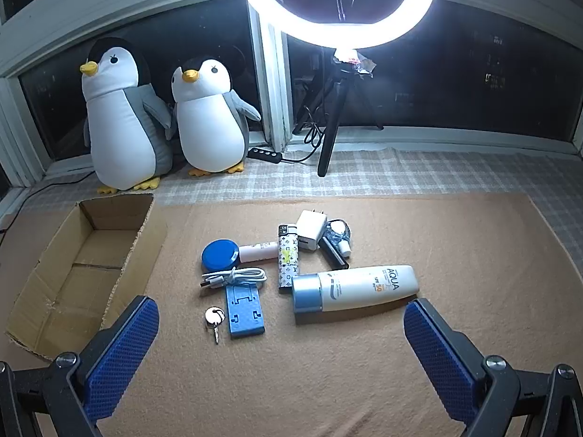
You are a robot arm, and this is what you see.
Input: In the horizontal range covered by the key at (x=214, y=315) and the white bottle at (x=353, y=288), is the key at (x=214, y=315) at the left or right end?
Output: left
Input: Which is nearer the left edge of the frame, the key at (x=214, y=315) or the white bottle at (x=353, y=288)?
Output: the key
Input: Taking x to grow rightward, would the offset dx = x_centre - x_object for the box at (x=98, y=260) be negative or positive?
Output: positive
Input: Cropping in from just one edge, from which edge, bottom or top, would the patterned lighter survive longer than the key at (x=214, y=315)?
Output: bottom
